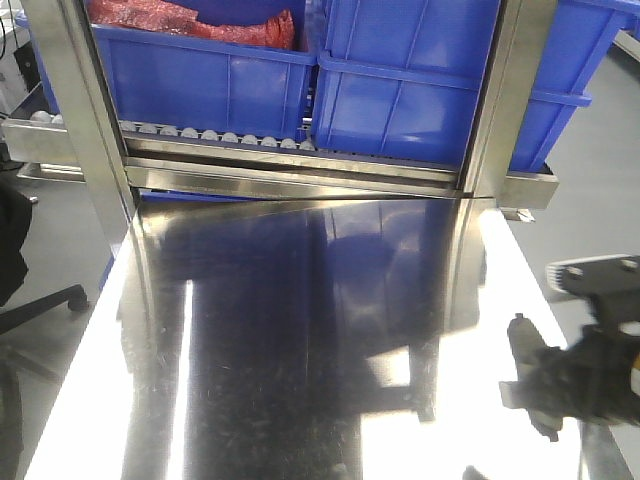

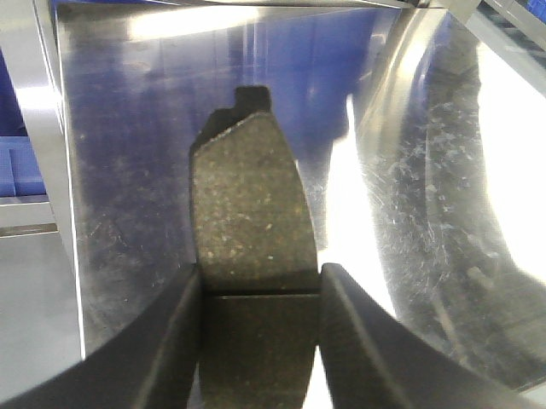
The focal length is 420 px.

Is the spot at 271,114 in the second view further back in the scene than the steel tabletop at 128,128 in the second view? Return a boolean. false
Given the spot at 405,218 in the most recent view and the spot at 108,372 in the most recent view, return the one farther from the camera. the spot at 405,218 in the most recent view
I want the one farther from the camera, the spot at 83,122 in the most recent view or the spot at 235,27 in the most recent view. the spot at 235,27 in the most recent view
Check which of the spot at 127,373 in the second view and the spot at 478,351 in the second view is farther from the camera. the spot at 478,351 in the second view
